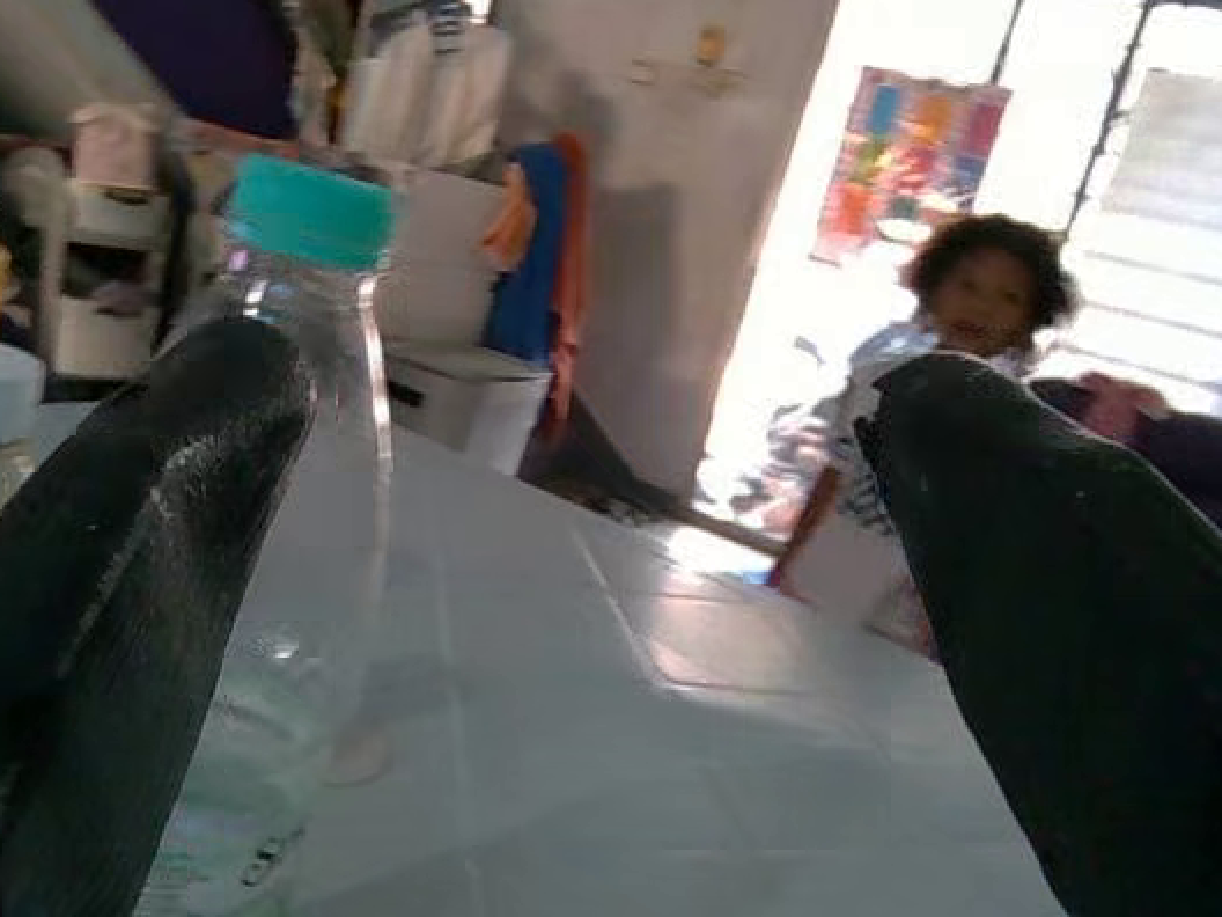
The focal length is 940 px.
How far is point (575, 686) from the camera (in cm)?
45.3
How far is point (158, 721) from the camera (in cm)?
6.7
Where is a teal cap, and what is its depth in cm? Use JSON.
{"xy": [292, 209], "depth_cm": 16.0}
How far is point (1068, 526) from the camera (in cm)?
6.9
